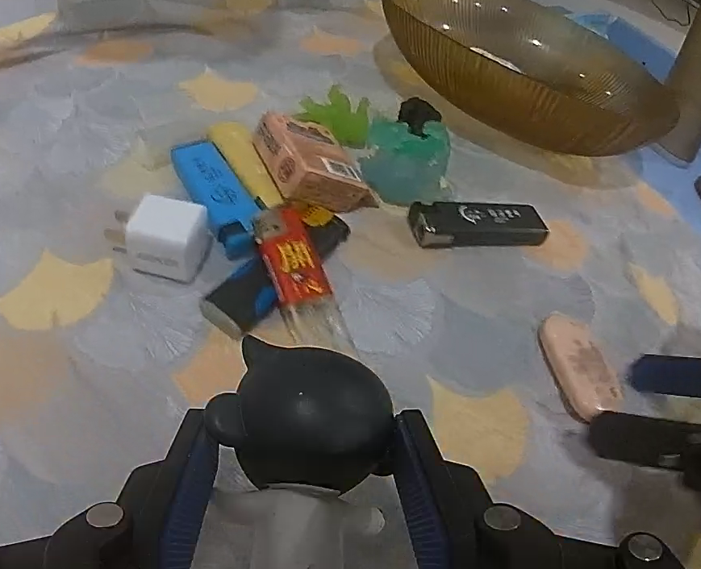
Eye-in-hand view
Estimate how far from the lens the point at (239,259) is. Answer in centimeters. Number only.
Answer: 21.7
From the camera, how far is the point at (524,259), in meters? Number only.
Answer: 0.261
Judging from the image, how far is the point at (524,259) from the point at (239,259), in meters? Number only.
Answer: 0.152
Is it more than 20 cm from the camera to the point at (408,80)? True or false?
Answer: true
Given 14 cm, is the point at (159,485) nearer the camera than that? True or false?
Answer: true
